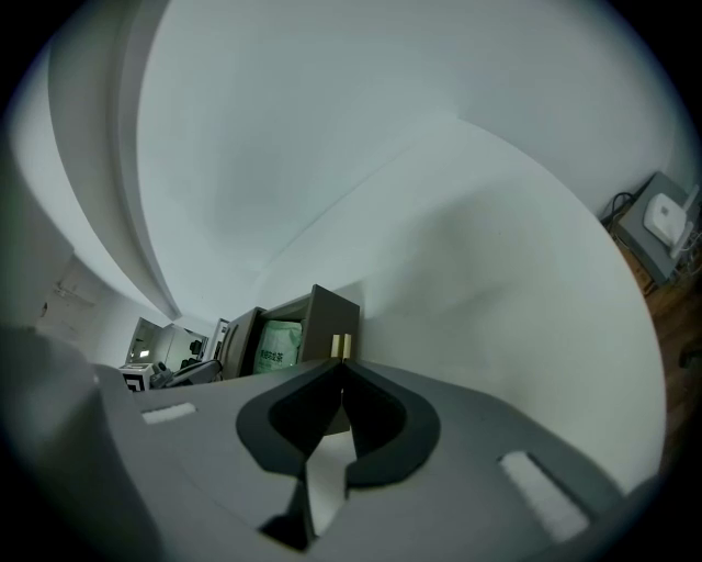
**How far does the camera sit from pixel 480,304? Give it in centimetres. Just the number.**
9.9

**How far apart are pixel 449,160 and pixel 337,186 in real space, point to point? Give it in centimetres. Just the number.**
22.0

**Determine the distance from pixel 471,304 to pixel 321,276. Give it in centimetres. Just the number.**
20.7

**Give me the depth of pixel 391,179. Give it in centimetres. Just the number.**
24.3

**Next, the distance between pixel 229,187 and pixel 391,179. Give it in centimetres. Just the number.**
36.9

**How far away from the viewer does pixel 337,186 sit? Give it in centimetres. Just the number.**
32.4

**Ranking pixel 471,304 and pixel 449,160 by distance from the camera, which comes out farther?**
pixel 449,160

